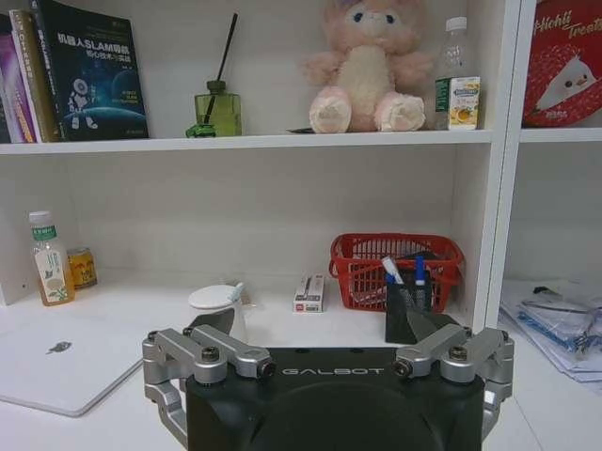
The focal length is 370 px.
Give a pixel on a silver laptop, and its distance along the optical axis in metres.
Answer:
(56, 361), 0.577 metres

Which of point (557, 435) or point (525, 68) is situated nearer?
point (557, 435)

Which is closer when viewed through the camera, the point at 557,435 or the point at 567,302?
the point at 557,435

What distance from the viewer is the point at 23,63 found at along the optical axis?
694 millimetres

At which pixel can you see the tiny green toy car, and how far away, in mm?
[199, 130], 653 mm

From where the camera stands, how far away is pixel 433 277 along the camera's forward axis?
67.5 centimetres

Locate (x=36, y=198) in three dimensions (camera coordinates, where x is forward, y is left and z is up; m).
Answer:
(0.868, 0.632, 0.075)

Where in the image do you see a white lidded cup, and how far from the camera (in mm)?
(214,301), 581 mm

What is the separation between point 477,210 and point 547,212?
278mm

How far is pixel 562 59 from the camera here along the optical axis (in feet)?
2.084

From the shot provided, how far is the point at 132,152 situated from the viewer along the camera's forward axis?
90.4cm

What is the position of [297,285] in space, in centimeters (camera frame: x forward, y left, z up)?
(85.9, 1.2, -12.7)

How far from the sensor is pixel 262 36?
78.0 cm

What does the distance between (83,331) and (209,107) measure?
0.513m

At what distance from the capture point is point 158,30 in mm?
814

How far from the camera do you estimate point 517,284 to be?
776 millimetres

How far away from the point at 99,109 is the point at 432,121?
0.675 m

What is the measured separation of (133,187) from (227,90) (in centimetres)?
34.9

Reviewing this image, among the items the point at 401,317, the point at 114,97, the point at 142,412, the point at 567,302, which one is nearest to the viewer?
the point at 142,412

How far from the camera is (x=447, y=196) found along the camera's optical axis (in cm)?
80.4
